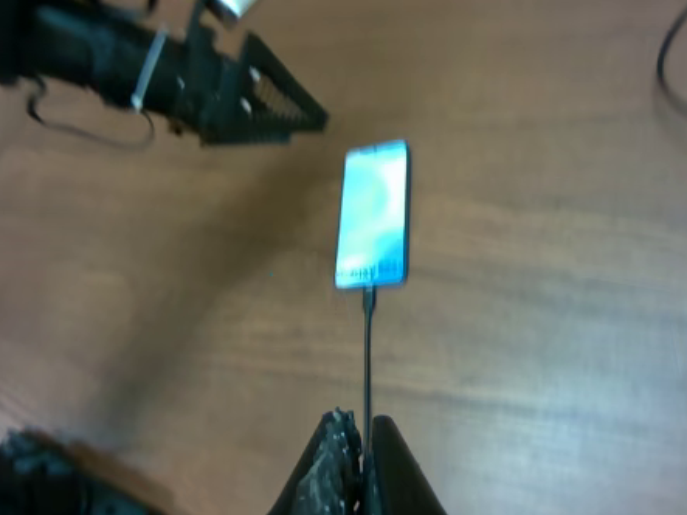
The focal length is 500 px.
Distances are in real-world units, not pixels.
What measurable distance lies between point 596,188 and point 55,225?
2.405ft

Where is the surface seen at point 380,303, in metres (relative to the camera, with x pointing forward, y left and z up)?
(0.483, -0.036, -0.044)

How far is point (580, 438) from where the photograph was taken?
1.205 ft

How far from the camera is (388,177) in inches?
20.80

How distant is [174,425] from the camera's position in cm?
53.0

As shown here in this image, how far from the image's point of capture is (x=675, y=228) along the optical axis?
395 mm

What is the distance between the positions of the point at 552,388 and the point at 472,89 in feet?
1.063

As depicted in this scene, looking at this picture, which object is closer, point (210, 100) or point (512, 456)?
point (210, 100)

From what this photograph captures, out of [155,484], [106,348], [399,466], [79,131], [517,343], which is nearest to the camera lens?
[399,466]

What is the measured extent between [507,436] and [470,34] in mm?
437

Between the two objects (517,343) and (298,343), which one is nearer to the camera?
(517,343)

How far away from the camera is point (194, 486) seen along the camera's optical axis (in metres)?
0.492

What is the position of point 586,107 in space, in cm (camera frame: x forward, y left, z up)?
(47.2, -23.5, 14.4)

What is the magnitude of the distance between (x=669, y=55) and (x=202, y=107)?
0.429 m

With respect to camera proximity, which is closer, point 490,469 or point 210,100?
point 210,100

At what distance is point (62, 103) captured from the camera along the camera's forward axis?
90.4 centimetres

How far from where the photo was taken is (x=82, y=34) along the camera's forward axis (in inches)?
12.76

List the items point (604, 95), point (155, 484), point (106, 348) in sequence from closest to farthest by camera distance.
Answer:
1. point (604, 95)
2. point (155, 484)
3. point (106, 348)

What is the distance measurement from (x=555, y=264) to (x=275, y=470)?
0.312 metres

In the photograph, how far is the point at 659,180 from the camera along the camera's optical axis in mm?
416

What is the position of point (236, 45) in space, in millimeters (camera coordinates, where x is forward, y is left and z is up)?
(760, 160, 318)

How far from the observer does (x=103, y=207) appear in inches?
28.87

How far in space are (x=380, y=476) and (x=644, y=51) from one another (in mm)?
543
